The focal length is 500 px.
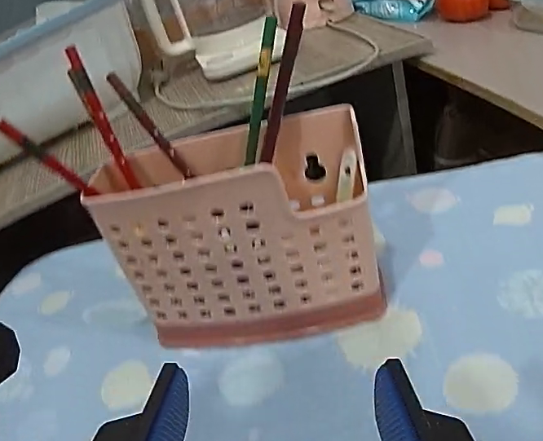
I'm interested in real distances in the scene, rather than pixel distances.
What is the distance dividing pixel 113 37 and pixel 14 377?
444 millimetres

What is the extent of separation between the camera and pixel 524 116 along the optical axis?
49.6 cm

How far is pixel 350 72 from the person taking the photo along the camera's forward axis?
575 millimetres

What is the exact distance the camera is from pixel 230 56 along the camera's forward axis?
27.27 inches

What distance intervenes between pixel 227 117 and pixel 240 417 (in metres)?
0.382

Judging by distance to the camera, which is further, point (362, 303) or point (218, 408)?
point (362, 303)

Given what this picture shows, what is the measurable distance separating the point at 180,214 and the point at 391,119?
53.4 cm

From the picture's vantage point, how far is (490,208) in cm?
42.8

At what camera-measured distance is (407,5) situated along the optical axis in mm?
783

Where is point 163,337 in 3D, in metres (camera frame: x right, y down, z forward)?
(-0.087, 0.094, 0.394)

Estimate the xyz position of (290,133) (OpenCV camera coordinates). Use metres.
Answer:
(0.013, -0.059, 0.342)

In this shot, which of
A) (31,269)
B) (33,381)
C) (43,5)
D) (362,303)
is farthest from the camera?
(43,5)

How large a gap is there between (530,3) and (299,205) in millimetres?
525

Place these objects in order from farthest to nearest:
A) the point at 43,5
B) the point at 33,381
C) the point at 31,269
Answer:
the point at 43,5
the point at 31,269
the point at 33,381

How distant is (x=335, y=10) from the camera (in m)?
0.781

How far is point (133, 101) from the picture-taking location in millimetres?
347

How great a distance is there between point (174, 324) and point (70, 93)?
409mm

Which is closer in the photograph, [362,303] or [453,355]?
[453,355]

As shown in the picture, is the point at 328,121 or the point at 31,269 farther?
the point at 31,269

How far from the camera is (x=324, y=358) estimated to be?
0.345 meters

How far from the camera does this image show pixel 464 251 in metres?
0.393

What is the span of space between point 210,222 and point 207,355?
0.386ft

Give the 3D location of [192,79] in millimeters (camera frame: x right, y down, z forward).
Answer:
(-117, -210, 727)
